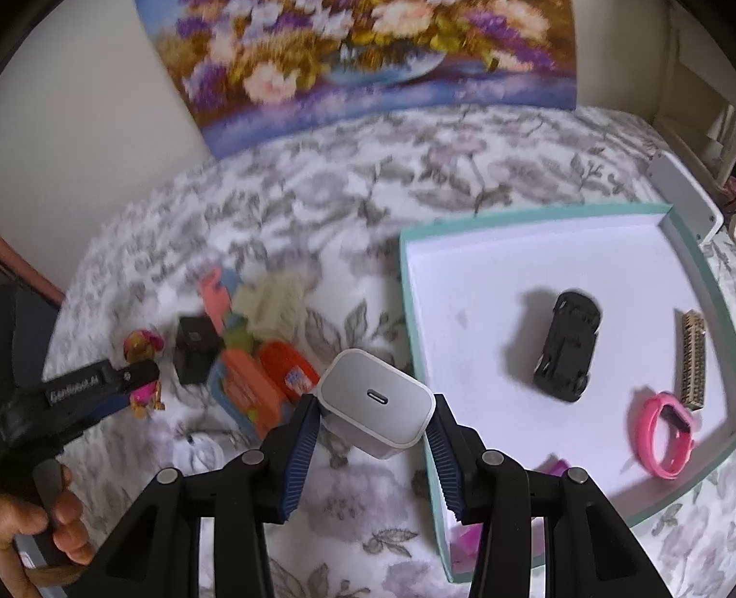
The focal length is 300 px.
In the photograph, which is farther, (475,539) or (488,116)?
(488,116)

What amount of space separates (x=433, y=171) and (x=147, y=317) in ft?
1.191

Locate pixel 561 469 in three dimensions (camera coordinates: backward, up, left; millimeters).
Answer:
(-128, -98, -116)

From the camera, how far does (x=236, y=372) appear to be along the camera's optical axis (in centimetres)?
19.2

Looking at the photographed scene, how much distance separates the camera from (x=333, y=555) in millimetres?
141

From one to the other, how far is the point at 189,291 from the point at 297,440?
0.914ft

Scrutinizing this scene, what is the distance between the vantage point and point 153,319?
0.288 m

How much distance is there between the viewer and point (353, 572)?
133 millimetres

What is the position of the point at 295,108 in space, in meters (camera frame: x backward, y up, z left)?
(-0.366, 0.283, 0.106)

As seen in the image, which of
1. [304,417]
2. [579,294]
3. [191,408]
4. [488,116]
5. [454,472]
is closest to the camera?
[454,472]

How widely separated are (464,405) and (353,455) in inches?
3.10

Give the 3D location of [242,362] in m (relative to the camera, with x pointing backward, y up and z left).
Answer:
(-0.196, -0.044, 0.089)

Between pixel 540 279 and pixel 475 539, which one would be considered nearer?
pixel 475 539

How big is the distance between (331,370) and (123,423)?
0.316 metres

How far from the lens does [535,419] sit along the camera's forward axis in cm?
15.4

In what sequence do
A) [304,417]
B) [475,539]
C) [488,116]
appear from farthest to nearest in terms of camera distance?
1. [488,116]
2. [475,539]
3. [304,417]

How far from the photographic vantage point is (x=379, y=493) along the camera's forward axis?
0.158m

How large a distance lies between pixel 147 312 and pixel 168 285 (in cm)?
4.5

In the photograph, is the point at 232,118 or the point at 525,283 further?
the point at 232,118

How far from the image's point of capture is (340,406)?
0.310 feet

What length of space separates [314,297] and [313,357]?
0.168ft

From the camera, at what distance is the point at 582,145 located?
261 millimetres

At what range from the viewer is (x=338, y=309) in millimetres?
229
